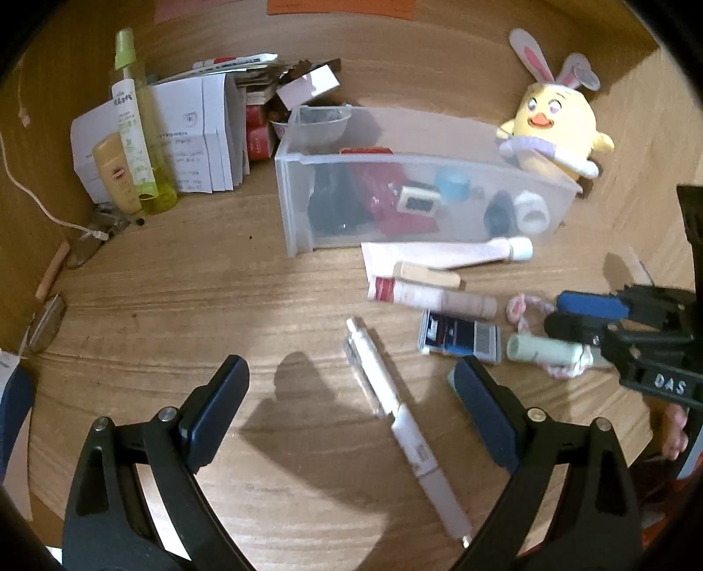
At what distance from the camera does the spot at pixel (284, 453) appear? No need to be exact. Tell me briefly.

Estimated at 0.11 m.

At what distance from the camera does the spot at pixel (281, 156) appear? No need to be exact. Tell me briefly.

Estimated at 0.14 m.

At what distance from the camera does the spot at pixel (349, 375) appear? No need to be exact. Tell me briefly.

Estimated at 0.14 m.

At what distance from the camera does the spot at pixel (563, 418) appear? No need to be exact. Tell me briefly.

Estimated at 0.11 m.

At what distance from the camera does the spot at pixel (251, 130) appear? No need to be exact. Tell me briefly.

Estimated at 0.26 m.

